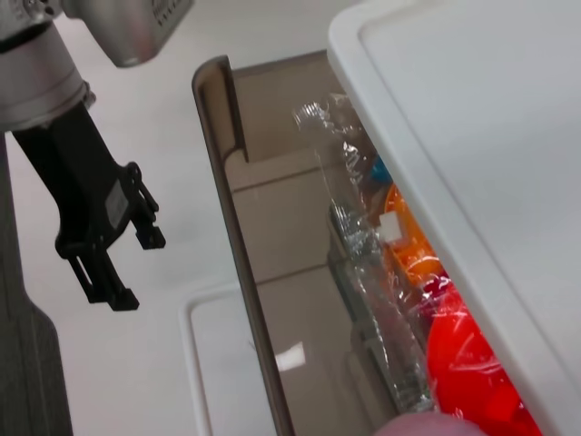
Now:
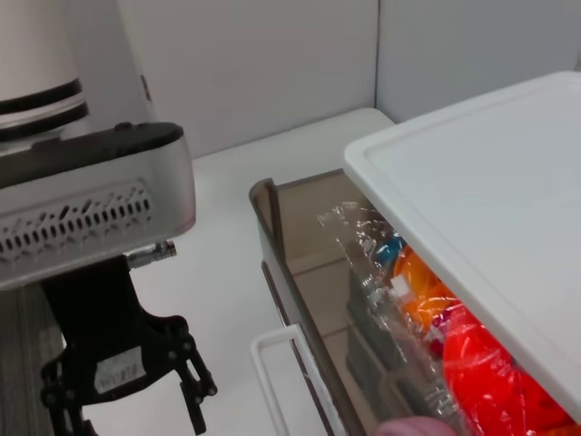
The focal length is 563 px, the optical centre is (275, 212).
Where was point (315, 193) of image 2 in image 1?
[288, 83]
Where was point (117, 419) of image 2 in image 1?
[69, 299]
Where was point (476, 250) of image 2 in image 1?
[500, 224]
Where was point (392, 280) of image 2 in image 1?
[382, 217]
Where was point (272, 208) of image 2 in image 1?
[227, 101]
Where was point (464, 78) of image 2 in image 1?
out of view
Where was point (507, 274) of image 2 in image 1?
[540, 274]
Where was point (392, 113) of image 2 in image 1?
out of view
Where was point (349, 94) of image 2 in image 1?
out of view
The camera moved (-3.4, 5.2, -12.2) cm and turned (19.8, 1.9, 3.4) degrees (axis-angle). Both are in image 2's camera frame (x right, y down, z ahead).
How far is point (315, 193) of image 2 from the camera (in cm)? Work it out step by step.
In image 1: (288, 83)
Lens distortion: small
Without the rotation = (288, 83) rotated by (-19.8, -1.9, -3.4) degrees = (267, 280)
Parallax in y = 280 − 193 = 87 px
Pixels from centre = 280 − 212 = 68 px
Depth = (focal length × move down − pixels from centre × move ahead) / parallax = (563 × 5.2 − 68 × (-12.2)) / 87 = (2927.6 − (-829.6)) / 87 = 3757.2 / 87 = 43.2 cm
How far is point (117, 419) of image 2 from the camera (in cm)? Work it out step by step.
In image 1: (69, 299)
Lens distortion: small
Without the rotation = (69, 299) rotated by (-19.8, -1.9, -3.4) degrees = (31, 537)
Parallax in y = 537 − 419 = 118 px
Pixels from centre = 537 − 212 = 325 px
Depth = (focal length × move down − pixels from centre × move ahead) / parallax = (563 × 5.2 − 325 × (-12.2)) / 118 = (2927.6 − (-3965)) / 118 = 6892.6 / 118 = 58.4 cm
